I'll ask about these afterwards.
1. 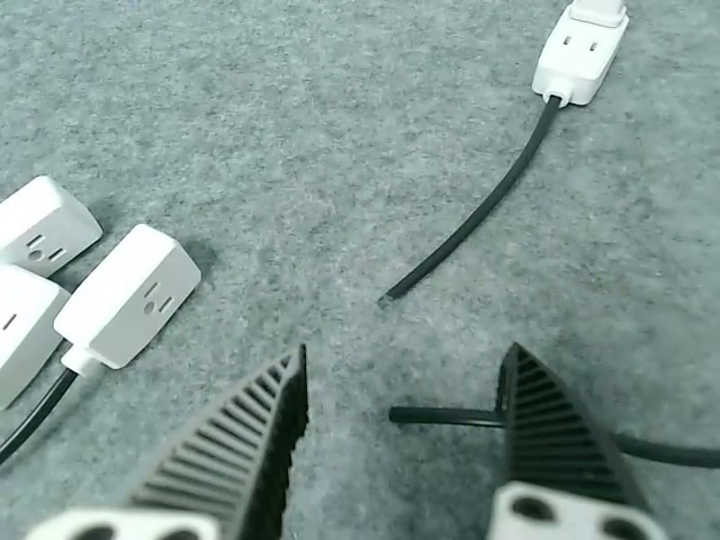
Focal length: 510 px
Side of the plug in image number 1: left.
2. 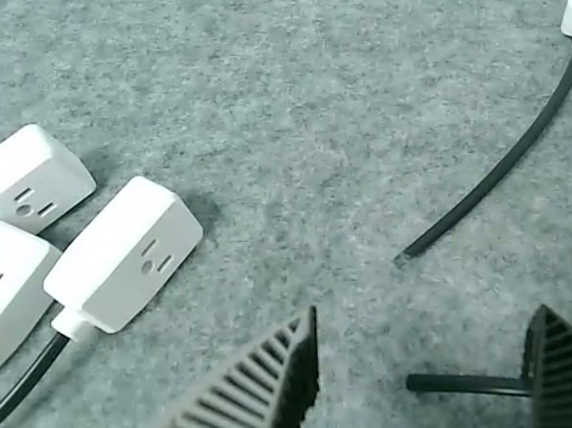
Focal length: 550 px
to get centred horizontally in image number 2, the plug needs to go right.
